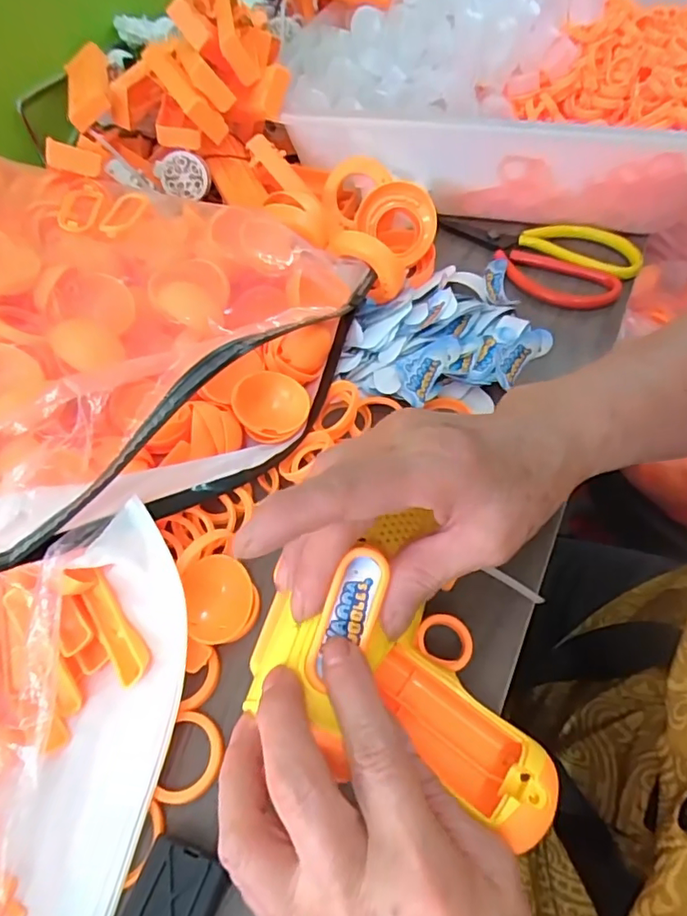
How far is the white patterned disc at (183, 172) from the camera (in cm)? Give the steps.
Edges: (156, 172), (209, 173)
Actual span ≈ 4.1 cm
Apparent span = √((209 - 156)² + (173 - 172)²) = 53 px
Focal length ≈ 550 px
Depth = focal length × actual span / apparent span = 550 × 4.1 / 53 = 42.5 cm
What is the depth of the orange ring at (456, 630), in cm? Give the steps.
Edges: (447, 614), (447, 669)
Actual span ≈ 2.4 cm
Apparent span = 669 - 614 = 55 px
Depth = focal length × actual span / apparent span = 550 × 2.4 / 55 = 24.0 cm
